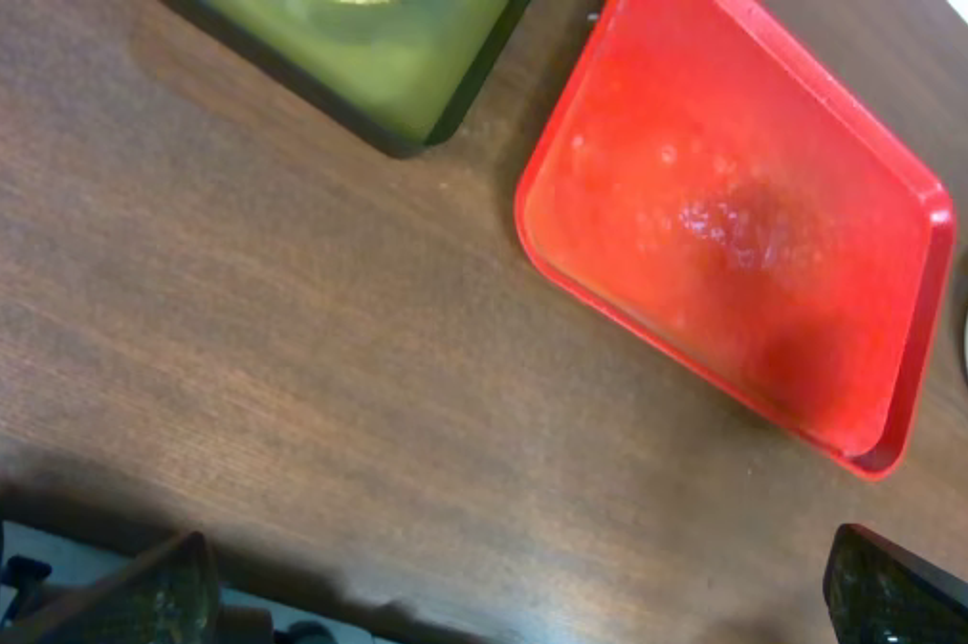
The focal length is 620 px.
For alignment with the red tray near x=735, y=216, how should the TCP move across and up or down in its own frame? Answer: 6.4 inches to the right, 2.0 inches down.
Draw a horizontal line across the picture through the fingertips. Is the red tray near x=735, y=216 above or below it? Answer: Above.
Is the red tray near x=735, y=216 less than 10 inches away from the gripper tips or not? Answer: No.
